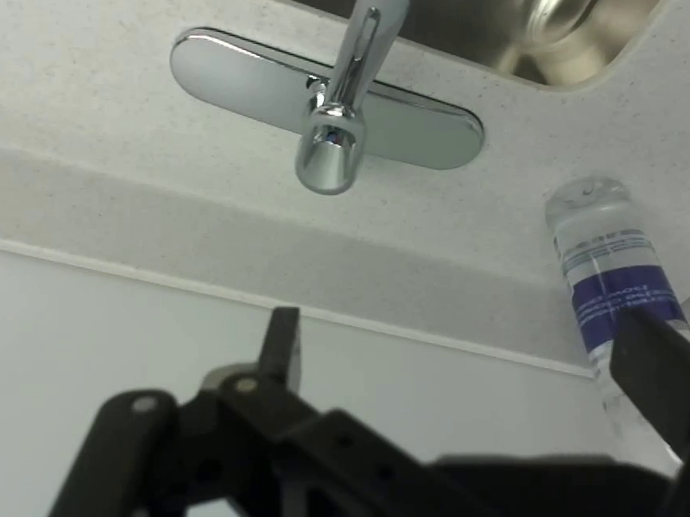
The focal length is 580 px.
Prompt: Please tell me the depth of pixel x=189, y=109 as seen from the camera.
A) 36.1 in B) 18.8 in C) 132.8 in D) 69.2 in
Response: B) 18.8 in

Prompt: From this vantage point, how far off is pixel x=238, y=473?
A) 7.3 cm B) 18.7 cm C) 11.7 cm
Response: C) 11.7 cm

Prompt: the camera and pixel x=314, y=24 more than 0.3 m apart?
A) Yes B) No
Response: A) Yes

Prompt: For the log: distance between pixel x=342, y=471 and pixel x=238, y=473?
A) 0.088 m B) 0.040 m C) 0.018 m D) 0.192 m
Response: B) 0.040 m

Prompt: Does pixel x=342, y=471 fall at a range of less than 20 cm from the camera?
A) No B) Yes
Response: B) Yes

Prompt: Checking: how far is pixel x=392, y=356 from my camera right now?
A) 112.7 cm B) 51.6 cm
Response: B) 51.6 cm

